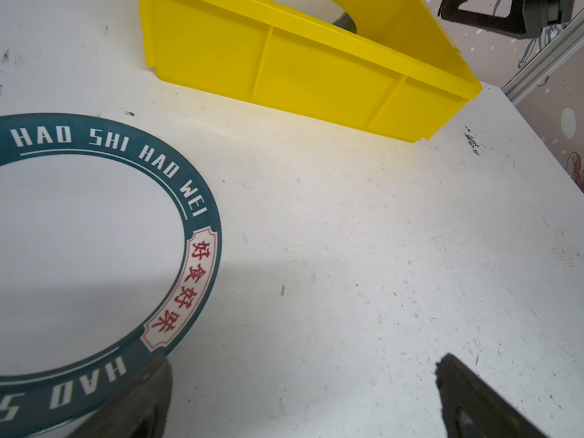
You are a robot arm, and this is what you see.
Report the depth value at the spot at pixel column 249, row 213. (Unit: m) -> The depth of the spot at pixel column 249, row 213 is 0.232 metres.
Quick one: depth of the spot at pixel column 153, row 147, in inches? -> The camera sees the spot at pixel column 153, row 147 at a depth of 8.4 inches.
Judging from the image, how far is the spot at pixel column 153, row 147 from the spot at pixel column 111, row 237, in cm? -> Between the spot at pixel column 153, row 147 and the spot at pixel column 111, row 237, the distance is 7.1 centimetres.
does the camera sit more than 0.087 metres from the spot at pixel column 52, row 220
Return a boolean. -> True
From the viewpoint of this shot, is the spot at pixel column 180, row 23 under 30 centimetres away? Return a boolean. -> True
